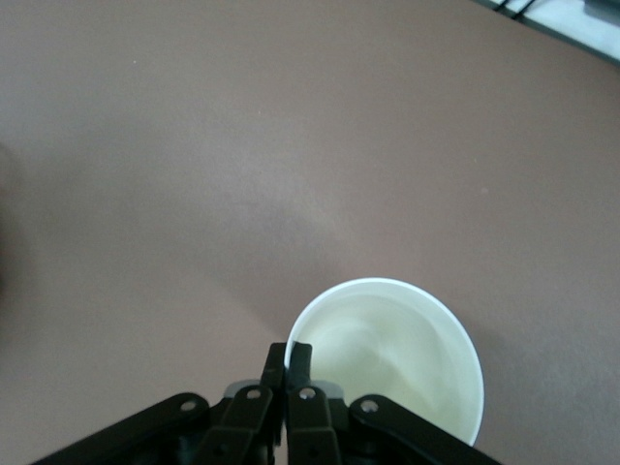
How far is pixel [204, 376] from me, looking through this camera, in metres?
Depth: 0.289 m.

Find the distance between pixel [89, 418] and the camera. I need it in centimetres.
The camera is 30.3 cm from pixel [89, 418].

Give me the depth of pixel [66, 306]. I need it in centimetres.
Roughly 31.4 cm from the viewpoint.

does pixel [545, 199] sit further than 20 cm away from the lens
Yes.

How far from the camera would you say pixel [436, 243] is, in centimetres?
Somewhere near 26.5 cm.

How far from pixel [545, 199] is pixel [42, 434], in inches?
About 17.0 in, straight-line.

